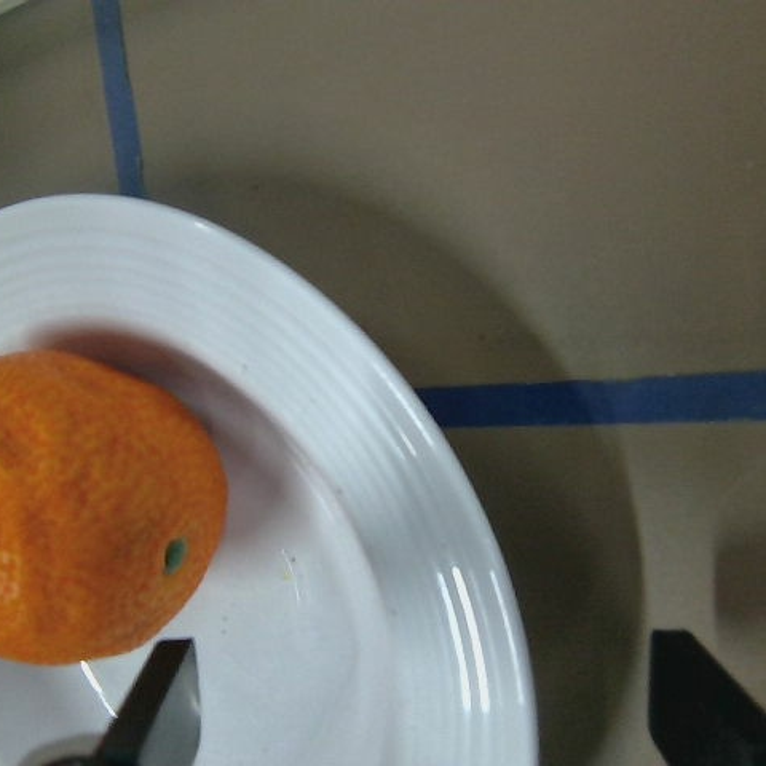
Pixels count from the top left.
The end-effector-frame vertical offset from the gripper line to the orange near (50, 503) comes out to 3.6 centimetres up.
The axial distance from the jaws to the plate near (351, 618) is 2.4 centimetres.
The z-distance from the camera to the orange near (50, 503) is 14.8 centimetres.
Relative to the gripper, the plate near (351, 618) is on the left.
